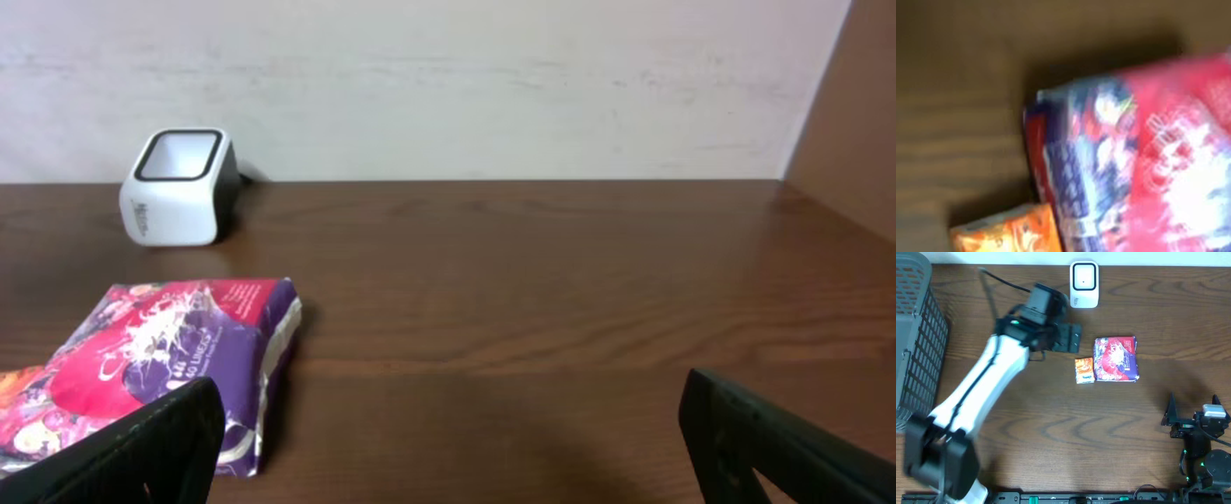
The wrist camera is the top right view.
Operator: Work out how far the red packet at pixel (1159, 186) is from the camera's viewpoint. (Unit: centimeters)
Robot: 24.9 centimeters
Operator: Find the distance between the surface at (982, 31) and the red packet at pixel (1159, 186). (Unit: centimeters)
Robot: 13.1 centimeters
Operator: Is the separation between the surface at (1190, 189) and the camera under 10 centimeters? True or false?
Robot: false
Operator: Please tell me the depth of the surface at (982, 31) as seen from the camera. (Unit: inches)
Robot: 11.1 inches
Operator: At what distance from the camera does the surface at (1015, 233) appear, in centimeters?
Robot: 24.2 centimeters
